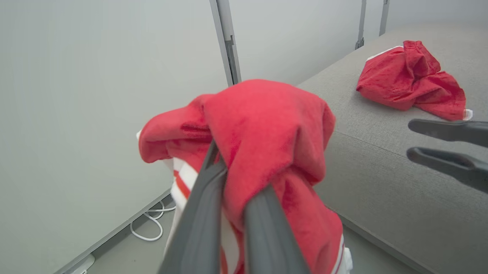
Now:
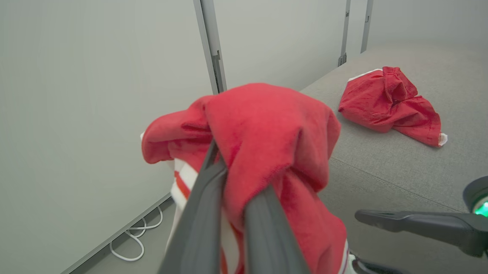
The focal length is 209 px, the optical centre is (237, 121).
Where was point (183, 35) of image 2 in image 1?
[196, 20]
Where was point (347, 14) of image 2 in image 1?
out of view
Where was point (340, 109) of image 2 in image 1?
[358, 88]
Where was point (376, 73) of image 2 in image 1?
[396, 49]
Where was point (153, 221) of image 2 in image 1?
[170, 204]
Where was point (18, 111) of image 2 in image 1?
[43, 94]
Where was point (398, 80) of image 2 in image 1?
[419, 54]
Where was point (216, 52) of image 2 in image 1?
[229, 37]
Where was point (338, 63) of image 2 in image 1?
[355, 47]
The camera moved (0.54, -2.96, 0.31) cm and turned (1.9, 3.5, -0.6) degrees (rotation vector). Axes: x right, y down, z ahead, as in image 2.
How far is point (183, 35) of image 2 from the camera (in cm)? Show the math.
Same point in image 1: (196, 20)
Lens distortion: small
Corrected for the turn = (196, 20) rotated by (-1.9, -3.5, 0.6) degrees = (184, 27)
Parallax in y = 27 - 35 = -8 px, too small to triangulate
Depth by eye ~ 65.2 cm
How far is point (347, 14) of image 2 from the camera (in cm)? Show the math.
Same point in image 1: out of view, so can't triangulate
Depth by eye ~ 136.5 cm
